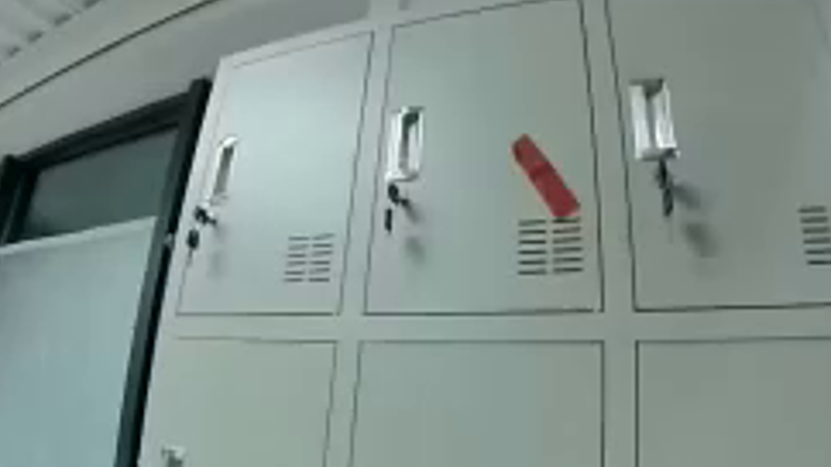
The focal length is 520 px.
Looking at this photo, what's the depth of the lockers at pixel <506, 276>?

Around 521 mm.

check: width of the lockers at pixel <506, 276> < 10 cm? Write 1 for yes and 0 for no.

0

